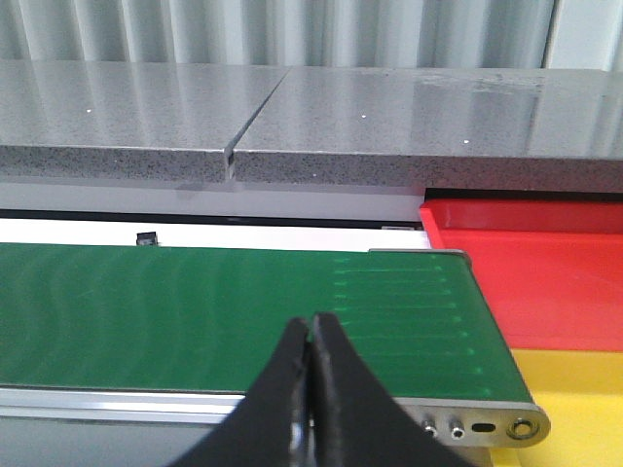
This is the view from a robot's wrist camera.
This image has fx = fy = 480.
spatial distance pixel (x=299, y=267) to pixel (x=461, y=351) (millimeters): 131
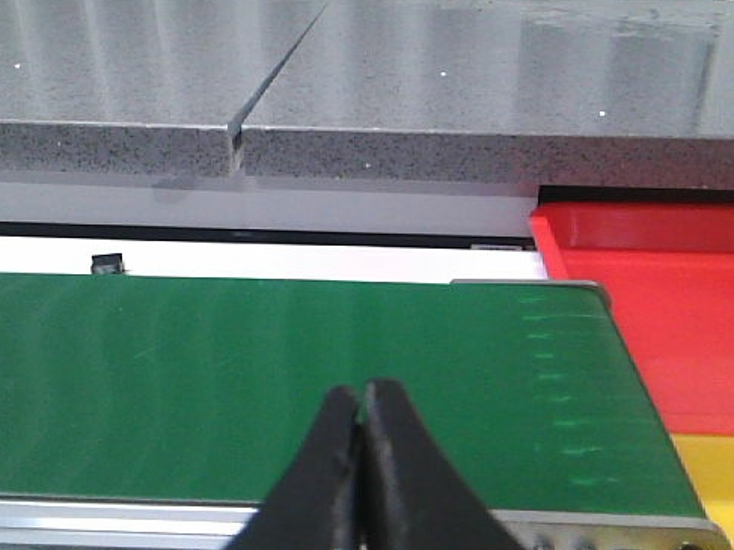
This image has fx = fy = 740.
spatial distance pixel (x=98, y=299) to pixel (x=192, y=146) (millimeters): 188
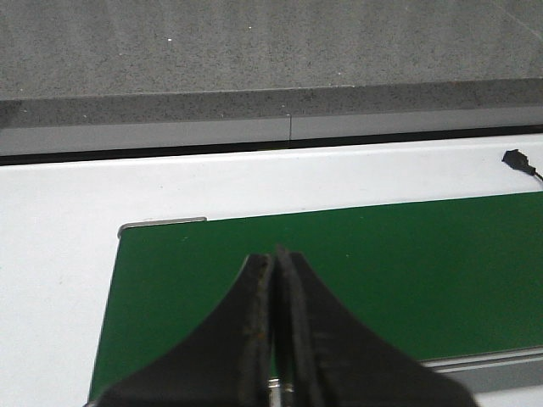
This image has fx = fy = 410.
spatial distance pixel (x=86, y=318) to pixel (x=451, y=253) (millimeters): 334
